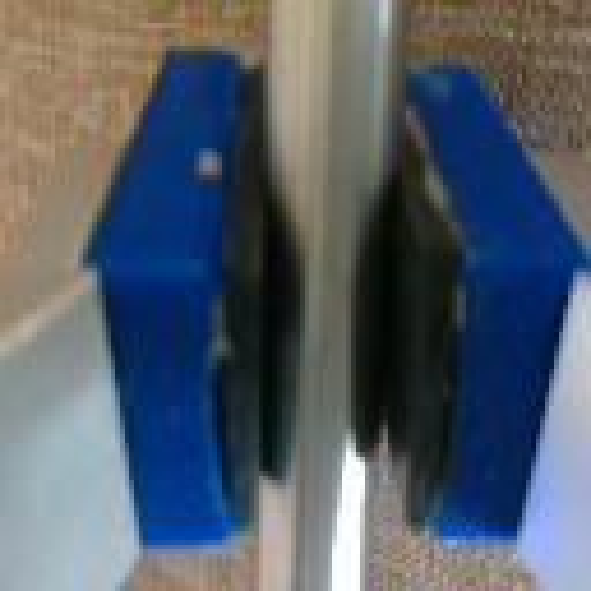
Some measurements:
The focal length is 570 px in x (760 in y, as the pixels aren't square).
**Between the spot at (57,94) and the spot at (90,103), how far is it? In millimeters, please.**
Approx. 20 mm

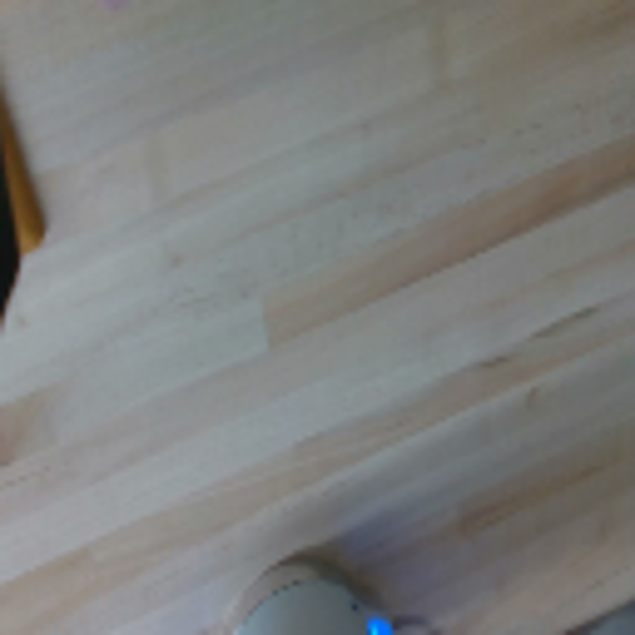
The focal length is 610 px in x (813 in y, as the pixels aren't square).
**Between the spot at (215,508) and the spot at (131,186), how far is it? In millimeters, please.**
Approx. 215 mm

